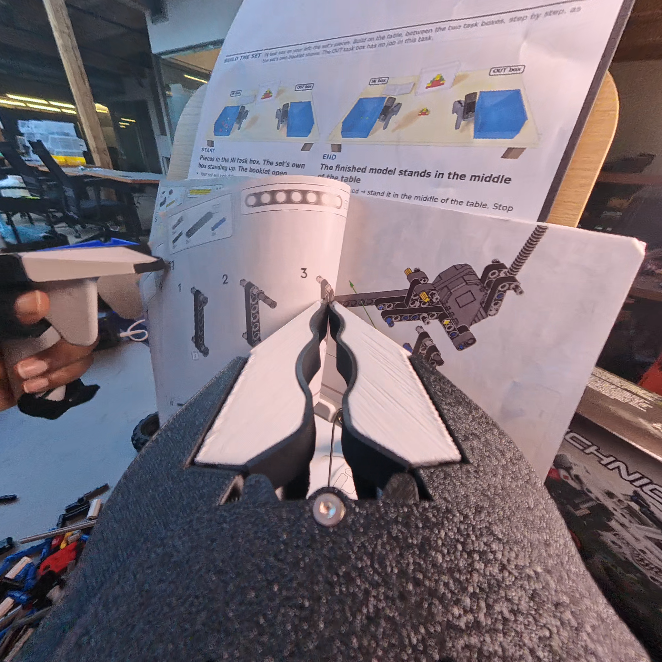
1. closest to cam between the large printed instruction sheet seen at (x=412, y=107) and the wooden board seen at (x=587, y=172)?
The wooden board.
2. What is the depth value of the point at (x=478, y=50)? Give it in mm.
154 mm.
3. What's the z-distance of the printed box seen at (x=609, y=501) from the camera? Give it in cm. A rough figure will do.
21 cm.
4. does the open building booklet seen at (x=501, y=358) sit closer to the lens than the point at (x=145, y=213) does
Yes.
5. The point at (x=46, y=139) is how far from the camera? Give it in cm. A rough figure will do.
400 cm.
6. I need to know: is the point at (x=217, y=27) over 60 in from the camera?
Yes.
